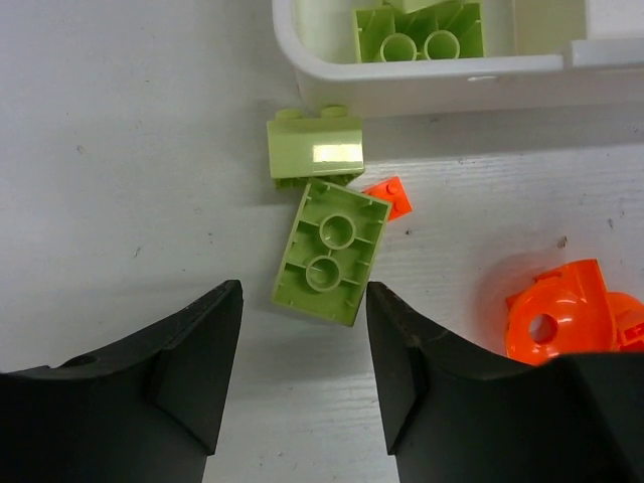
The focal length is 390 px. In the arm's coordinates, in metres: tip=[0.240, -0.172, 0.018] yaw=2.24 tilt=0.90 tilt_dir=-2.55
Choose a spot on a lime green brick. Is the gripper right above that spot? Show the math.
Lime green brick: pixel (340, 221)
Spot straight below the gripper: (309, 290)
Error right in the image ≈ 0.011 m
Error up in the image ≈ 0.026 m
Image right, in the arm's axes = (cos(yaw), sin(yaw)) = (cos(2.24), sin(2.24)) = (-0.620, 0.784)
Image up, in the arm's axes = (-sin(yaw), cos(yaw)) = (-0.784, -0.620)
Move = error right × image right + error up × image up = 0.011 × (-0.620, 0.784) + 0.026 × (-0.784, -0.620) = (-0.027, -0.007) m
Target = tip + move = (0.240, -0.172) + (-0.027, -0.007) = (0.213, -0.179) m
Distance to move = √((-0.027)² + (-0.007)²) = 0.028 m
Lined up (within 0.02 m)? 0.028 ≥ 0.02, so no
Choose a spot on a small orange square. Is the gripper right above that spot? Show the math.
Small orange square: pixel (389, 190)
Spot straight below the gripper: (309, 290)
Error right in the image ≈ 0.034 m
Error up in the image ≈ 0.040 m
Image right, in the arm's axes = (cos(yaw), sin(yaw)) = (cos(2.24), sin(2.24)) = (-0.620, 0.784)
Image up, in the arm's axes = (-sin(yaw), cos(yaw)) = (-0.784, -0.620)
Move = error right × image right + error up × image up = 0.034 × (-0.620, 0.784) + 0.040 × (-0.784, -0.620) = (-0.052, 0.002) m
Target = tip + move = (0.240, -0.172) + (-0.052, 0.002) = (0.188, -0.170) m
Distance to move = √((-0.052)² + 0.002²) = 0.052 m
Lined up (within 0.02 m)? 0.052 ≥ 0.02, so no
